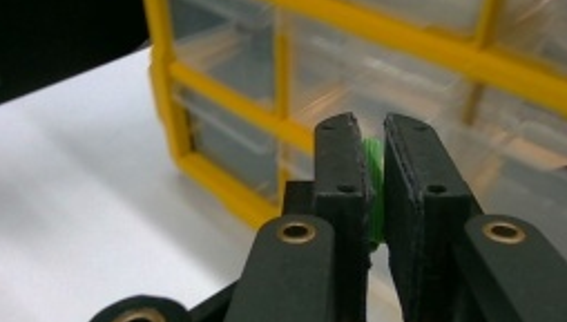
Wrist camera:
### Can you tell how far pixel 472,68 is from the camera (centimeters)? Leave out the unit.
20.3

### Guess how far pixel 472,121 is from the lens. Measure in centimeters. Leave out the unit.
22.3

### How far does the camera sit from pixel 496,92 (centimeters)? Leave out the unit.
20.9

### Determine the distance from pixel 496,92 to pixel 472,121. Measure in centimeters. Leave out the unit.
1.9

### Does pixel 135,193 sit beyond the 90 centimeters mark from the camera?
nope

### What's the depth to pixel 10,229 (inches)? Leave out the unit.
16.7

